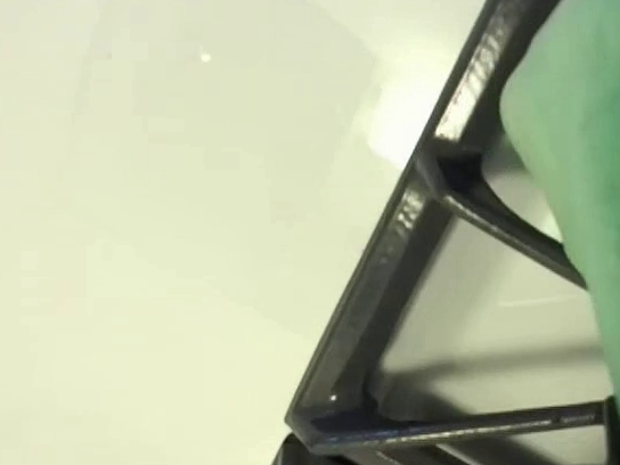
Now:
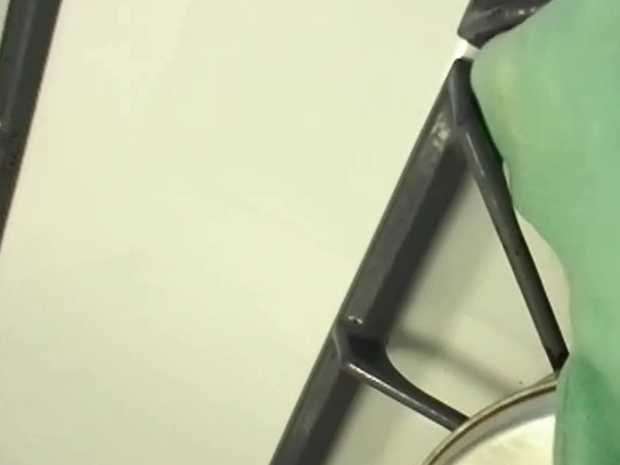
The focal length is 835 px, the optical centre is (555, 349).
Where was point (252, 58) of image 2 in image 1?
[87, 415]
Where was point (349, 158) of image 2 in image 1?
out of view
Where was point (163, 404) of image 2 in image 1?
out of view
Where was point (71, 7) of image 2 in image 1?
out of view
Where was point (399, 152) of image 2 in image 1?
out of view
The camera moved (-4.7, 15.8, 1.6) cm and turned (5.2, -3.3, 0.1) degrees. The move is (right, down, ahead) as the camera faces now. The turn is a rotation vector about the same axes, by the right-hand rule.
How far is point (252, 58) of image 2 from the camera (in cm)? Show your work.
Same point in image 1: (87, 415)
Lens distortion: small
With the camera's turn undone = (87, 415) rotated by (-5.2, 3.3, -0.1) degrees = (144, 490)
Disparity in y = 490 - 58 = 432 px
Pixels from centre = 490 - 349 = 141 px
Depth = (focal length × move down - pixels from centre × move ahead) / disparity = (835 × 15.8 - 141 × 1.6) / 432 = (13193 - 225.6) / 432 = 12967.4 / 432 = 30.0 cm
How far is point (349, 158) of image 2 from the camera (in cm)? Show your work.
Same point in image 1: out of view, so can't triangulate
Estimated depth ≈ 30.6 cm
